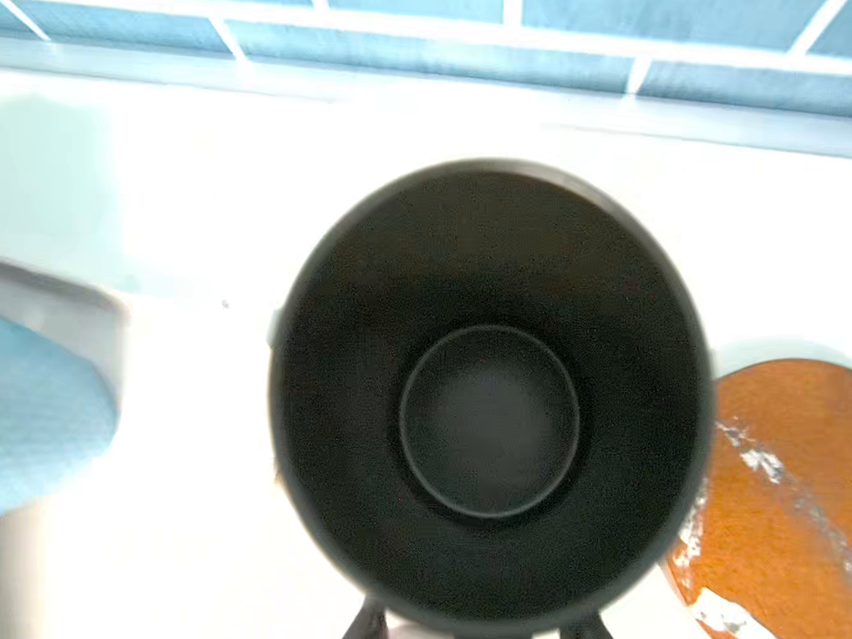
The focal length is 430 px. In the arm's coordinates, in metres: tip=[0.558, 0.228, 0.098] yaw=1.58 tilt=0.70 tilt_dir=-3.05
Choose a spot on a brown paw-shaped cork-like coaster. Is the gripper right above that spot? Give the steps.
Brown paw-shaped cork-like coaster: at (824, 558)
Spot straight below the gripper: (464, 613)
Offset right in the image: about 0.125 m
Offset up in the image: about 0.000 m
Image right, in the arm's axes = (cos(yaw), sin(yaw)) = (cos(1.58), sin(1.58)) = (-0.009, 1.000)
Image up, in the arm's axes = (-sin(yaw), cos(yaw)) = (-1.000, -0.009)
Move = offset right * image right + offset up * image up = 0.125 * (-0.009, 1.000) + 0.000 * (-1.000, -0.009) = (-0.001, 0.125) m
Target = tip + move = (0.558, 0.228) + (-0.001, 0.125) = (0.557, 0.353) m
Distance to move = sqrt((-0.001)^2 + 0.125^2) = 0.125 m
Lined up (within 0.02 m)? 0.125 >= 0.02, so no
